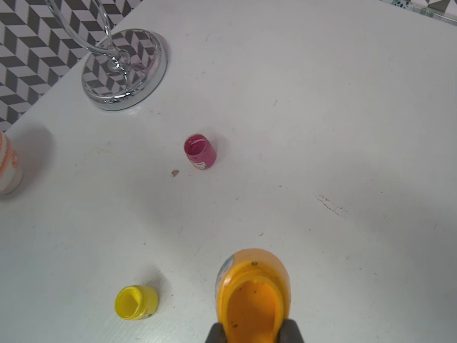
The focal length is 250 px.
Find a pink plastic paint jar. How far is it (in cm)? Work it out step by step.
Pixel: (197, 147)
Edge pixels: (189, 136), (209, 166)
Size in the image = √((209 - 189)² + (166 - 136)²) = 36 px
Real size ≈ 4.4 cm
Depth = focal length · real size / size in the image = 250 · 4.4 / 36 = 30.6 cm
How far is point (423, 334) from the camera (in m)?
0.23
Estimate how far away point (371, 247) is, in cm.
26.6
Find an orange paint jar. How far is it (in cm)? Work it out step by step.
Pixel: (253, 283)
Edge pixels: (218, 319), (288, 315)
Size in the image = √((288 - 218)² + (319 - 315)²) = 70 px
Real size ≈ 2.6 cm
Depth = focal length · real size / size in the image = 250 · 2.6 / 70 = 9.3 cm
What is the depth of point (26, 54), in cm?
45.2
